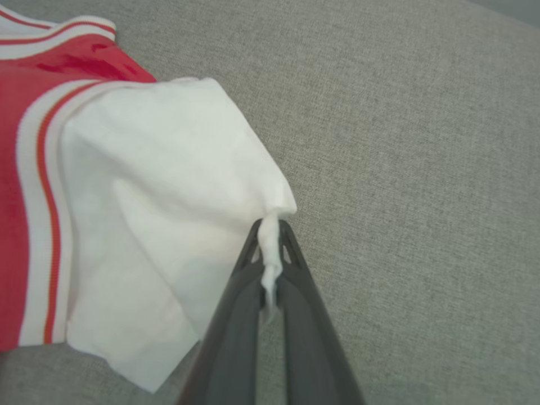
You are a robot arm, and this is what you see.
### Tell me which of pixel (343,141) and pixel (91,191) is more distant from the lens.
pixel (343,141)

### how far away is pixel (295,67) from the camera in this shot
Answer in millimetres.
161

### Need the closer of pixel (230,83) and pixel (63,336) to the camera.
pixel (63,336)

### I'd like the distance from the camera to pixel (377,285). Answer in millimetres.
134

### Is pixel (457,221) more distant from the camera than 300mm? Write 1 for yes and 0 for no.
0

